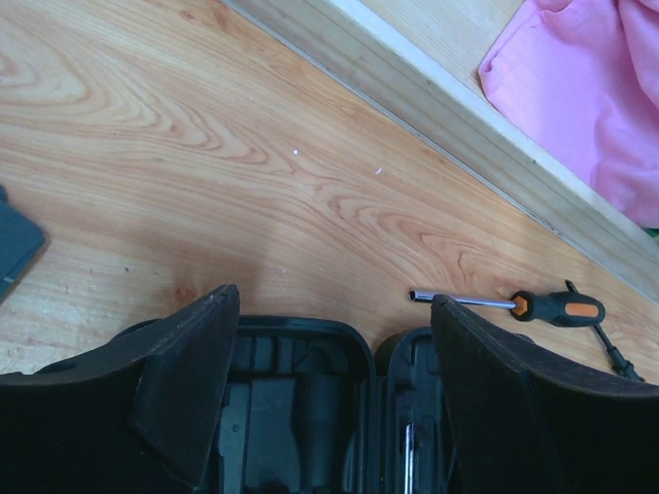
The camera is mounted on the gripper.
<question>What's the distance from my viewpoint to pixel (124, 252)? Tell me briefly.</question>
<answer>Close to 20.6 centimeters.</answer>
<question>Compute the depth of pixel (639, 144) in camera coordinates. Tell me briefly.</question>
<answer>38.2 centimeters from the camera.</answer>
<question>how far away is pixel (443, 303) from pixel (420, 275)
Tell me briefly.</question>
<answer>Estimated: 16.2 centimeters.</answer>
